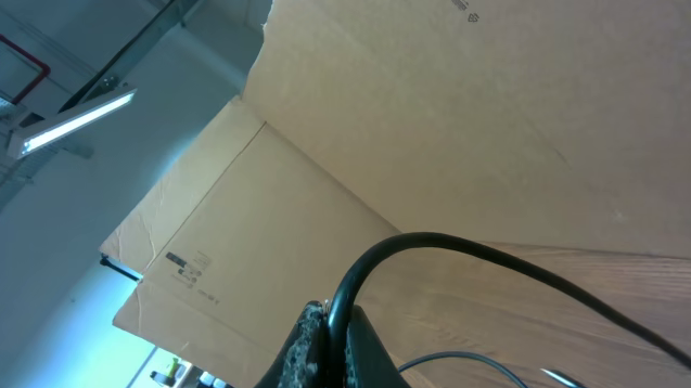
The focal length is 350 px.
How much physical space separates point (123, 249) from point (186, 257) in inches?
8.04

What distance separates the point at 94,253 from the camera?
3.55m

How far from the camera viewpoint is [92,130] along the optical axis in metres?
3.72

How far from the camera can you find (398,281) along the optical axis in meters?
1.18

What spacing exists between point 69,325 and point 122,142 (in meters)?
1.91

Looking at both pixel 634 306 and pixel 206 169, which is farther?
pixel 206 169

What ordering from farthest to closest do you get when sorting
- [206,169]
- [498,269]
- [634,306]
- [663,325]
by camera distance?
[206,169] > [498,269] > [634,306] > [663,325]

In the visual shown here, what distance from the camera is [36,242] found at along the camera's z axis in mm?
3411

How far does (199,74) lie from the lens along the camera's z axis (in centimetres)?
416.4

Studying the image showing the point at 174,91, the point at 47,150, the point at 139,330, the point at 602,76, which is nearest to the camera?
the point at 602,76

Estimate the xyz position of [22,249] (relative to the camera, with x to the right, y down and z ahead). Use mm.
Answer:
(-3136, 543, 3364)

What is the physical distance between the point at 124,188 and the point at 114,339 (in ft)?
5.07

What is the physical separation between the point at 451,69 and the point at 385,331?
82.7 cm

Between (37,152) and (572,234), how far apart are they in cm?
448.2

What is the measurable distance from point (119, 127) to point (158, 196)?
3285mm

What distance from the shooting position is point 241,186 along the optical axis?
125.3cm

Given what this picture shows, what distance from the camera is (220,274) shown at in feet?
3.85

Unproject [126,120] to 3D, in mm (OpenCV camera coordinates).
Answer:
(-2421, -809, 3841)

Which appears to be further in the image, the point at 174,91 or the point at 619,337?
the point at 174,91

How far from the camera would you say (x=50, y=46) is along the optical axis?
3.38 meters

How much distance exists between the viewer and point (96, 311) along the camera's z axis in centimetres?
346.7

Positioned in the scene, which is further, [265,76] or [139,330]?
[139,330]

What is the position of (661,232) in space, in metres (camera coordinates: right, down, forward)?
(0.445, 0.054, 0.494)
